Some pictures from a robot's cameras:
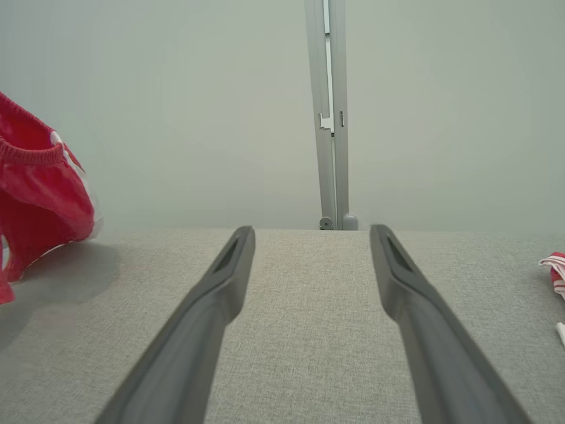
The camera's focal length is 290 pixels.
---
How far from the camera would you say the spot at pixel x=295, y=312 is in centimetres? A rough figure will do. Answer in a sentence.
In camera coordinates, the spot at pixel x=295, y=312 has a depth of 28 cm.
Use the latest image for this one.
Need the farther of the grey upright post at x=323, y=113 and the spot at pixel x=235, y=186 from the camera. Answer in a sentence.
Of the grey upright post at x=323, y=113 and the spot at pixel x=235, y=186, the more distant from the viewpoint is the spot at pixel x=235, y=186.
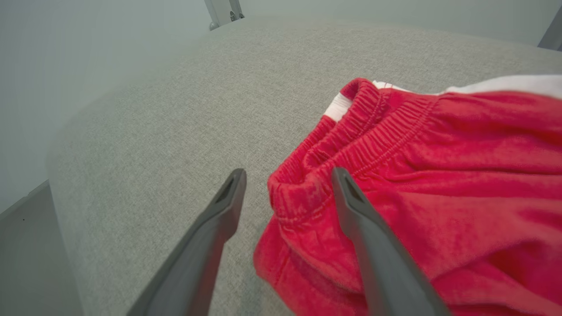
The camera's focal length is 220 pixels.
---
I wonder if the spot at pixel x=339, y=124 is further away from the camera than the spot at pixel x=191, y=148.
no
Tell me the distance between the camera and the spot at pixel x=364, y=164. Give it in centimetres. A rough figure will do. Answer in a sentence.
The camera depth at the spot at pixel x=364, y=164 is 13 cm.
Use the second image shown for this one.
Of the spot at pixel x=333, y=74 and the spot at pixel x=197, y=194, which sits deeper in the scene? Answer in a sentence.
Comparing the spot at pixel x=197, y=194 and the spot at pixel x=333, y=74, the more distant object is the spot at pixel x=333, y=74.
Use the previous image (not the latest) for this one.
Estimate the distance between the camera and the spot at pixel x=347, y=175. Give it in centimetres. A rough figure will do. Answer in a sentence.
The distance between the lens and the spot at pixel x=347, y=175 is 67 cm.
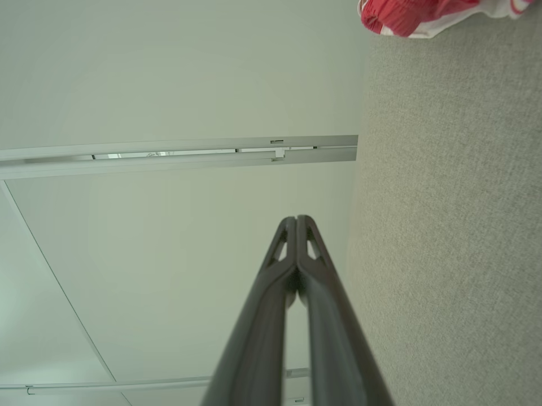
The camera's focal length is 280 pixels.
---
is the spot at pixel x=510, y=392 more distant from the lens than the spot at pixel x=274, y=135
no
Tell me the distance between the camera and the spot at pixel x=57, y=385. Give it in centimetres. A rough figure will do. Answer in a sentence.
The spot at pixel x=57, y=385 lies at roughly 116 cm from the camera.
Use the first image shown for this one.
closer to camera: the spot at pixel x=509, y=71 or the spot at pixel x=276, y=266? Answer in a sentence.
The spot at pixel x=509, y=71 and the spot at pixel x=276, y=266 differ in depth, and the closer of them is the spot at pixel x=276, y=266.
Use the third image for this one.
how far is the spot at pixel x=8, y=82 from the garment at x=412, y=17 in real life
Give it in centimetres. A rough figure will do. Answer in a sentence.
The actual distance between the garment at x=412, y=17 and the spot at pixel x=8, y=82 is close to 90 cm.
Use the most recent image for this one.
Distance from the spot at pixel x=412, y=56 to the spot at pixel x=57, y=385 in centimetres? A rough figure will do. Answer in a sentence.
The estimated distance from the spot at pixel x=412, y=56 to the spot at pixel x=57, y=385 is 163 cm.
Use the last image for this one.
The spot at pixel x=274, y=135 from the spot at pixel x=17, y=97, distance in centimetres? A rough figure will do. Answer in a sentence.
A straight line from the spot at pixel x=274, y=135 to the spot at pixel x=17, y=97 would be 63 cm long.
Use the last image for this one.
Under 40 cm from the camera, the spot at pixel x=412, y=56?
yes
